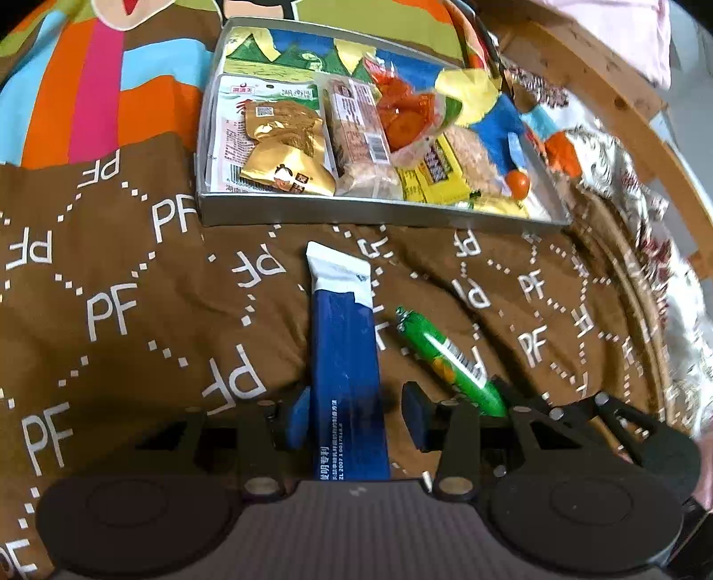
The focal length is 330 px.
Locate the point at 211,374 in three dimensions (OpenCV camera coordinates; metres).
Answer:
(-0.066, 0.029, 0.135)

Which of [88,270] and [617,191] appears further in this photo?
[617,191]

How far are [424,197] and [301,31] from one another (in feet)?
0.805

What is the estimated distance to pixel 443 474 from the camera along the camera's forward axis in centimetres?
6.3

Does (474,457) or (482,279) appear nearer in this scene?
(474,457)

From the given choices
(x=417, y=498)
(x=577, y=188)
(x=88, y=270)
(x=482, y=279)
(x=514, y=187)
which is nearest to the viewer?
(x=417, y=498)

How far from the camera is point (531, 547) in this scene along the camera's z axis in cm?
3.8

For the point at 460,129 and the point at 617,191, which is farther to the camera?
the point at 617,191

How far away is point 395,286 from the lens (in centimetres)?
21.1

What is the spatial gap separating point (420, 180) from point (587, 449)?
0.710 feet

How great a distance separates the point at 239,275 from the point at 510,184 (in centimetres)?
26.9

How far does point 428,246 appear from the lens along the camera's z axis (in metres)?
0.242

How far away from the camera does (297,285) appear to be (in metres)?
0.180

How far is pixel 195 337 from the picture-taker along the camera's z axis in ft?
0.463

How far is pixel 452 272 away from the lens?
235 mm

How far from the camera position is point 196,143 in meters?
0.189

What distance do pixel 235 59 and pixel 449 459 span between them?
13.99 inches

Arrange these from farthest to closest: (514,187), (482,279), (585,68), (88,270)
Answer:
(585,68), (514,187), (482,279), (88,270)

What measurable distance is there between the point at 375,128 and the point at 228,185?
0.119 meters

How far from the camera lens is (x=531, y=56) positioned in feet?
1.560

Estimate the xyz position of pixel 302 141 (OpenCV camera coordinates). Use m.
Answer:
(-0.040, -0.121, 0.214)

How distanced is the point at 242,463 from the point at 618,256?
404mm

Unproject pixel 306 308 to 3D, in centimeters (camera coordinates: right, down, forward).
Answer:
(-2.8, 0.0, 17.3)
